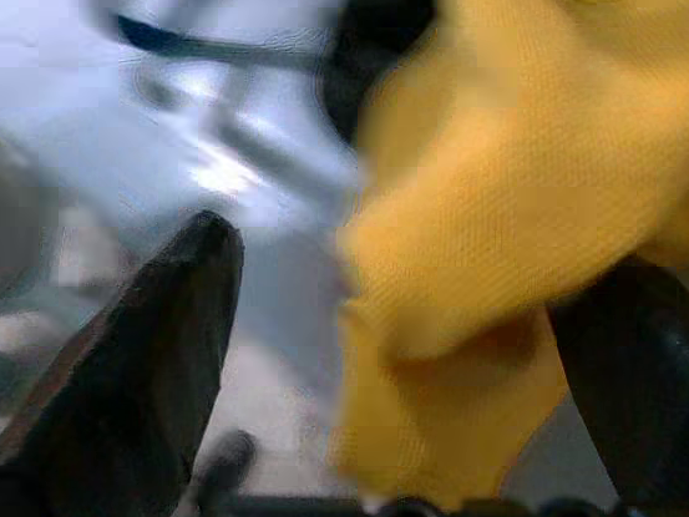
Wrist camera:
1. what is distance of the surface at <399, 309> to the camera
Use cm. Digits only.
7.4
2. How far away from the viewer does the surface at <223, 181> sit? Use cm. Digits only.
86.4
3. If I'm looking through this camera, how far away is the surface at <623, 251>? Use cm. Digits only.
6.9
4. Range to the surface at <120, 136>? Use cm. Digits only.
84.3
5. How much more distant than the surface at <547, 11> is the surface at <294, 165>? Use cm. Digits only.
77.5
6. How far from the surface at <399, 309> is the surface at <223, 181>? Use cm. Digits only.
83.0
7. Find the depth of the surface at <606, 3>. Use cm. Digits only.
7.9
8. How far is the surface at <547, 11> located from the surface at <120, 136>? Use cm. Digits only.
88.3
